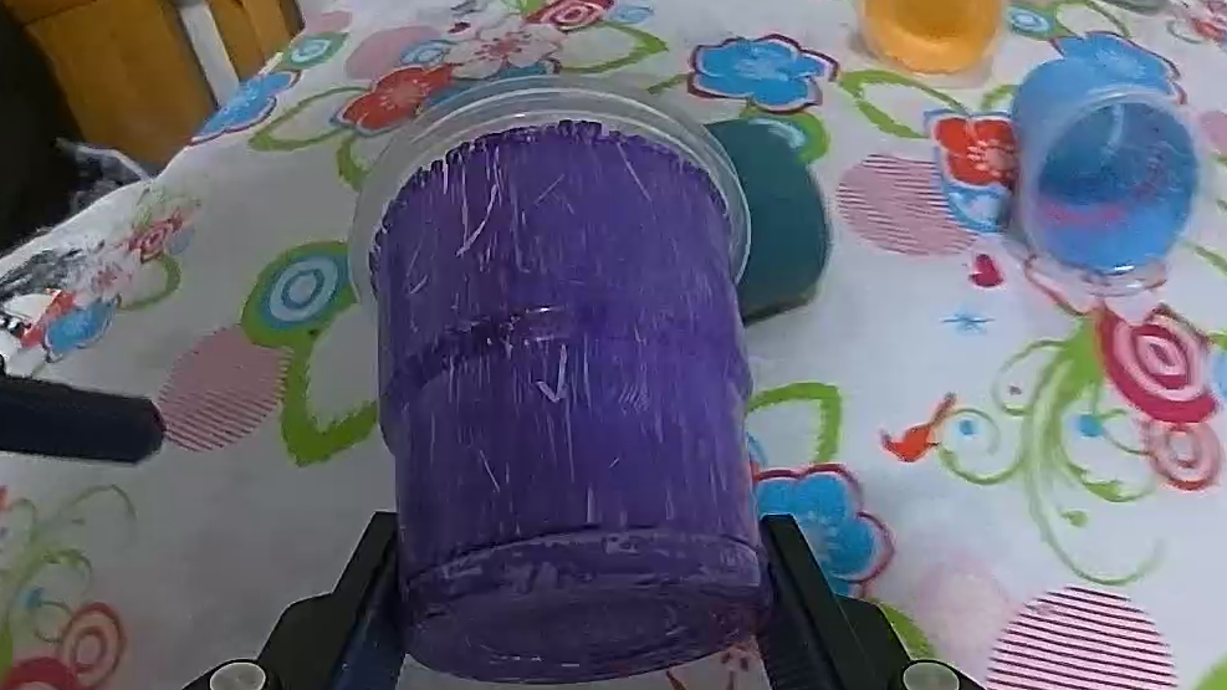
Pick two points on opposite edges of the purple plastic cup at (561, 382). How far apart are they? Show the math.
Real size ≈ 5.6 cm
Edge pixels: (378, 402), (748, 362)
Size in pixels = √((748 - 378)² + (402 - 362)²) = 372 px
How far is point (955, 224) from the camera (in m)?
0.268
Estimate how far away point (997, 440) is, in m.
0.203
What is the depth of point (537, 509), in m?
0.089
